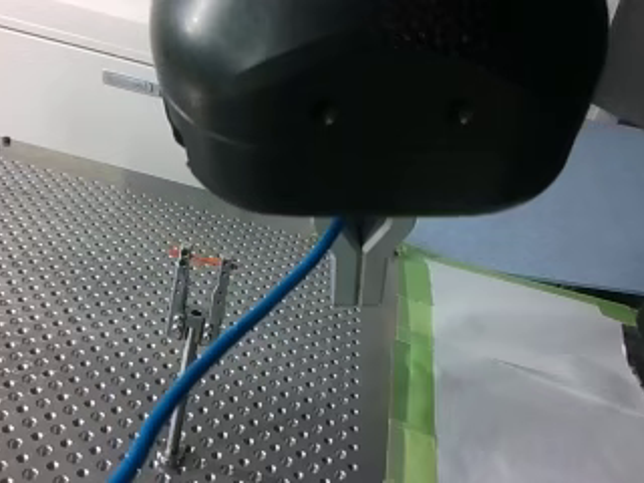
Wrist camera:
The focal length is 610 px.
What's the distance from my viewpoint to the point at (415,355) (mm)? 606 mm
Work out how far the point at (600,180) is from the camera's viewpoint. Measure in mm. 1058 mm
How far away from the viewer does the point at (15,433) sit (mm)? 406 mm
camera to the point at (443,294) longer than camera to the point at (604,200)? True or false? false
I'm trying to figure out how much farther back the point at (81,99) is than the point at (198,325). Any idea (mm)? 883 mm
